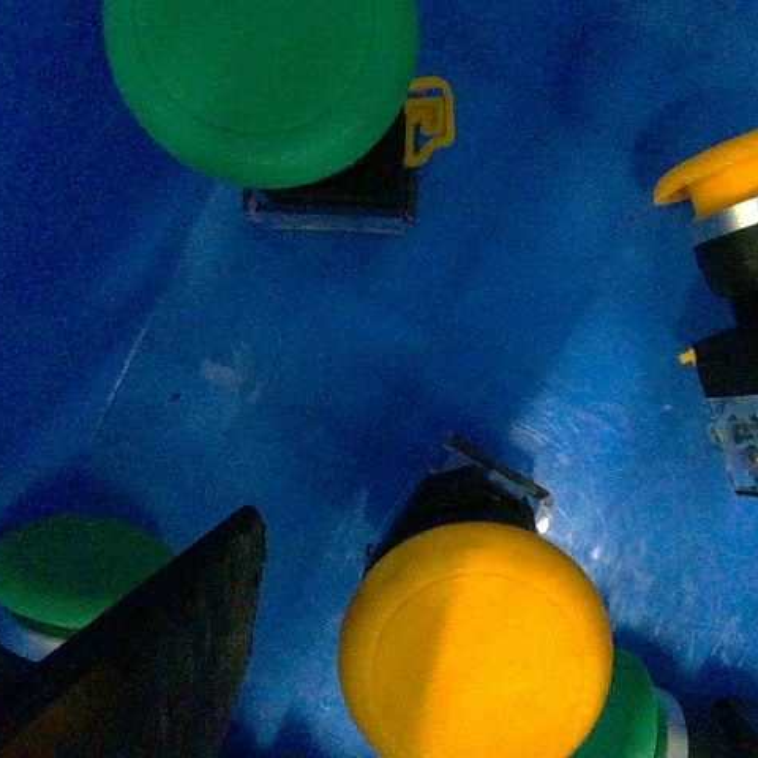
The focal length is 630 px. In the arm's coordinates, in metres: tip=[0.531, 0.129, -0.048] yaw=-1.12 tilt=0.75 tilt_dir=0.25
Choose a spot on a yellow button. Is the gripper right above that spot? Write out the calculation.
Yellow button: pixel (476, 640)
Where the gripper would land: (512, 520)
Error right in the image ≈ -0.009 m
Error up in the image ≈ -0.016 m
Image right, in the arm's axes = (cos(yaw), sin(yaw)) = (cos(-1.12), sin(-1.12)) = (0.436, -0.900)
Image up, in the arm's axes = (-sin(yaw), cos(yaw)) = (0.900, 0.436)
Move = error right × image right + error up × image up = -0.009 × (0.436, -0.900) + (-0.016) × (0.900, 0.436) = (-0.018, 0.001) m
Target = tip + move = (0.531, 0.129) + (-0.018, 0.001) = (0.513, 0.130) m
Distance to move = √((-0.018)² + 0.001²) = 0.018 m
Lined up (within 0.02 m)? 0.018 < 0.02, so yes
